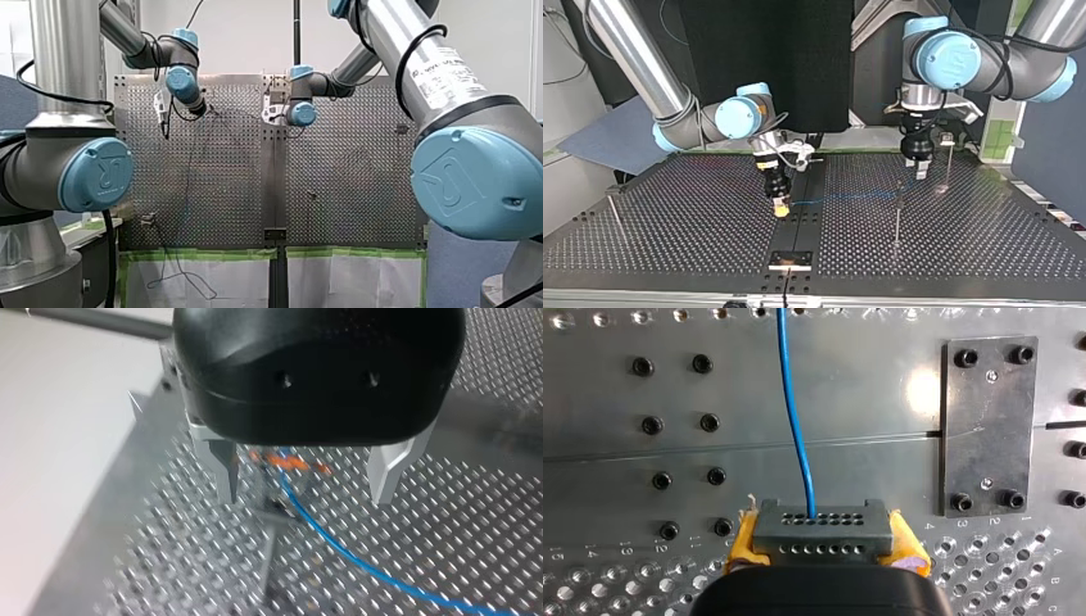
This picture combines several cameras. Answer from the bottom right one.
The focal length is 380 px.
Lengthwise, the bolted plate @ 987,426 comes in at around 9.9 cm.
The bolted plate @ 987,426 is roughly 5.1 cm across.
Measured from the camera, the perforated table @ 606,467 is 21.4 cm away.
